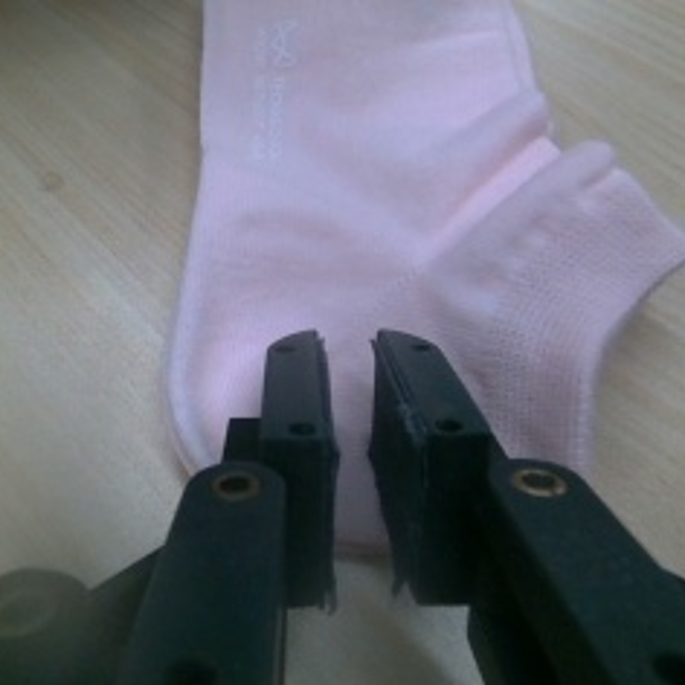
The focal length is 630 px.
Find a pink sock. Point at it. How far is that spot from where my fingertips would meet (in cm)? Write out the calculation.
Where the fingertips would meet: at (341, 396), depth ≈ 11.2 cm
Pink sock: at (402, 213), depth ≈ 13.1 cm
Forward = object depth − fingertip depth = 13.1 − 11.2 = 1.9 cm
Right of the fingertips ≈ 1.4 cm
Down from the fingertips ≈ -3.7 cm
Distance = √(forward² + right² + down²) = √(1.9² + 1.4² + (-3.7)²) = 4.4 cm
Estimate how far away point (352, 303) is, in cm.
11.8
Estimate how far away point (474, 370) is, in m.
0.106
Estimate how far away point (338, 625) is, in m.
0.099
